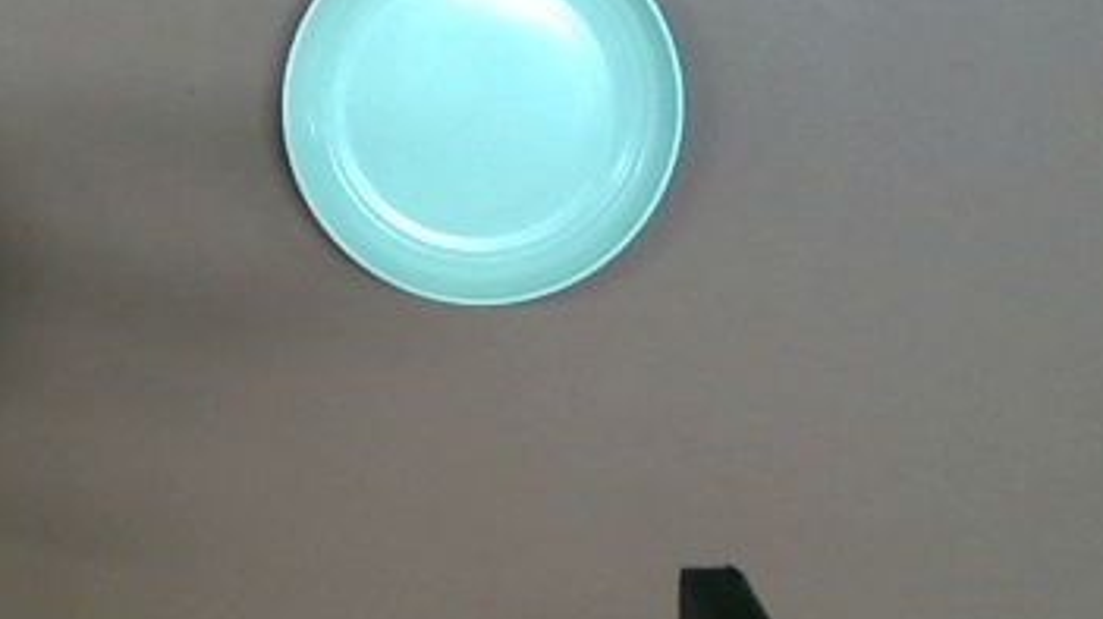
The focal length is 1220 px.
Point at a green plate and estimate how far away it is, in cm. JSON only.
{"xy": [482, 76], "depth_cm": 61.5}
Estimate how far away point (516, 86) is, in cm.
61.5
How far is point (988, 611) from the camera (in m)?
0.660
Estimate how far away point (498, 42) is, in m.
0.612
